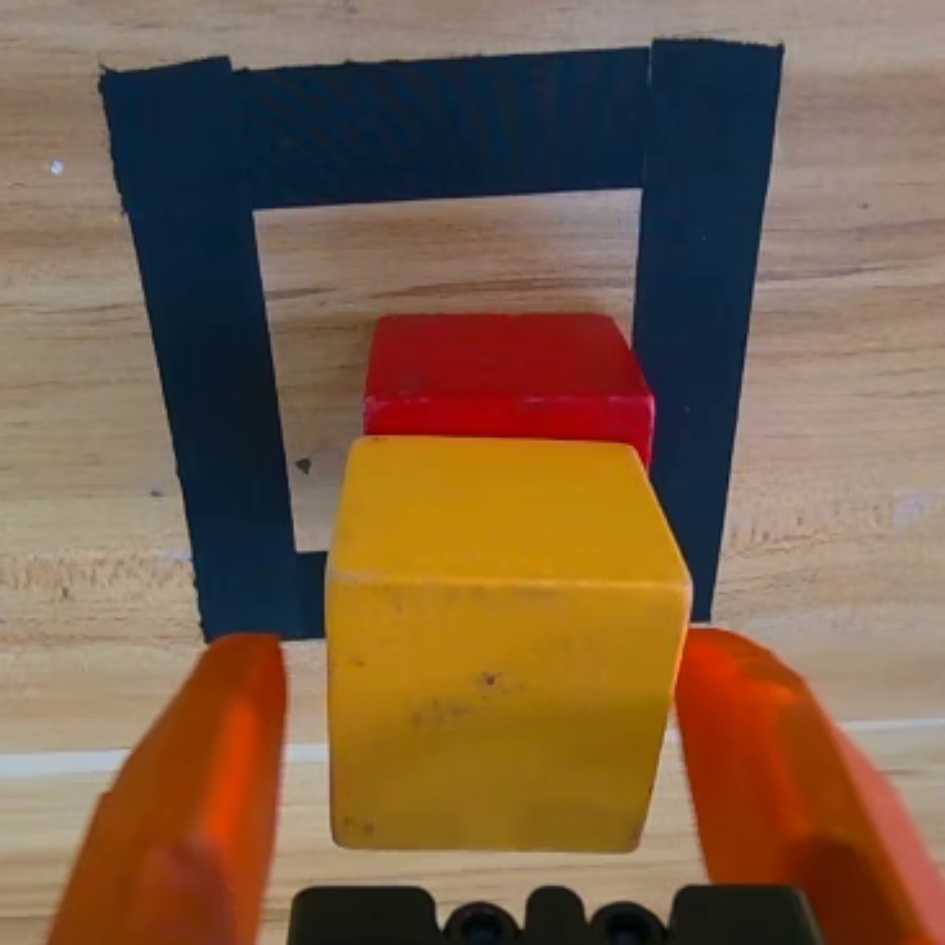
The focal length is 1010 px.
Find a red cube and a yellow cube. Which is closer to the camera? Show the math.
Red cube: at (505, 382), depth ~ 13.9 cm
Yellow cube: at (505, 642), depth ~ 10.9 cm
Compare the depths: 10.9 < 13.9
Answer: yellow cube
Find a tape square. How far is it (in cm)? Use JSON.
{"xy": [441, 127], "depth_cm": 15.4}
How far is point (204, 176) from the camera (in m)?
0.158
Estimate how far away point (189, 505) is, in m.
0.188
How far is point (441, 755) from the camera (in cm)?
11.9
